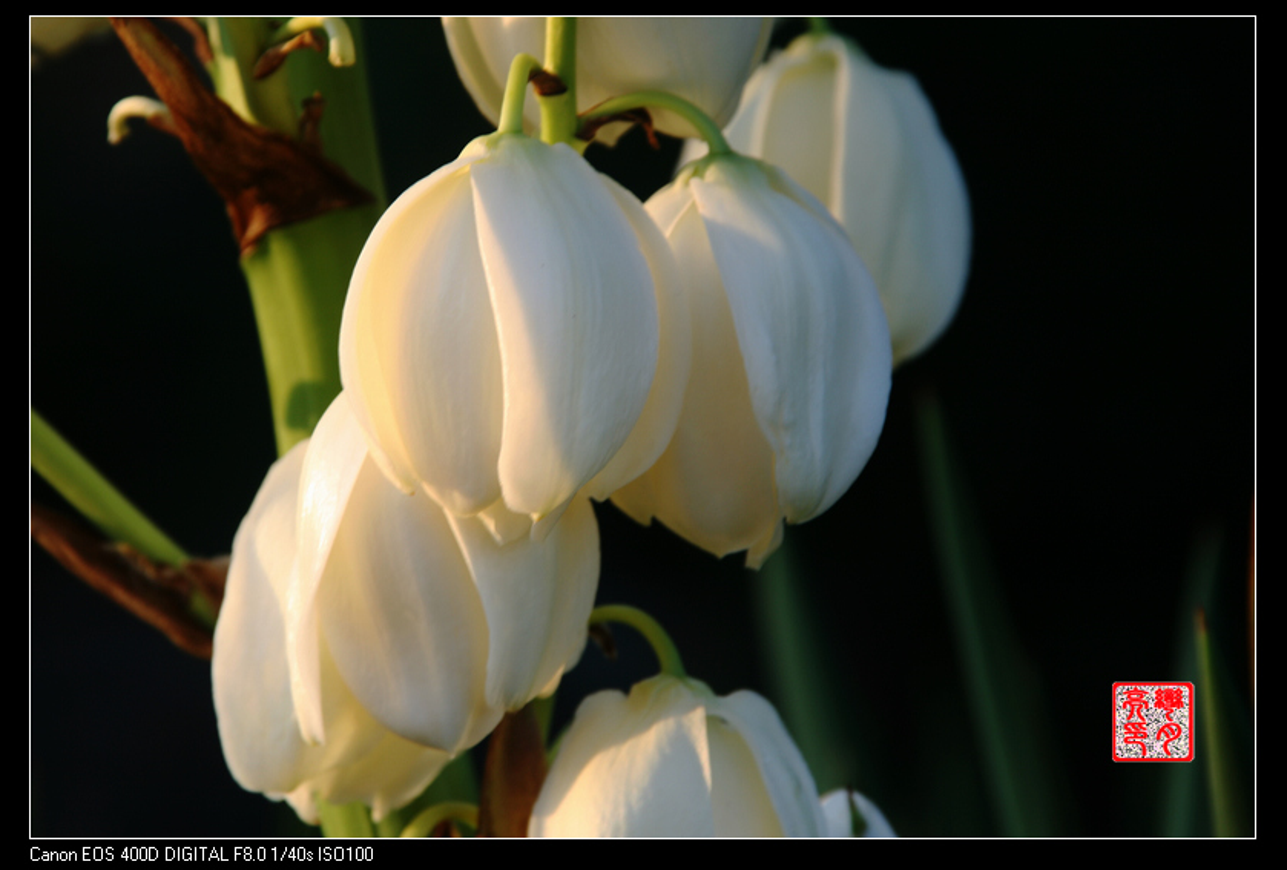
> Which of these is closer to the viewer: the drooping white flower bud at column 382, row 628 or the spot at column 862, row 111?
drooping white flower bud at column 382, row 628
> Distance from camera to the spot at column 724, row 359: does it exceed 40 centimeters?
no
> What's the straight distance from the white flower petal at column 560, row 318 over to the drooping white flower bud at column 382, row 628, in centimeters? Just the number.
4.9
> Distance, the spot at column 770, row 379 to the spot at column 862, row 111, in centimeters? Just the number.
10.6
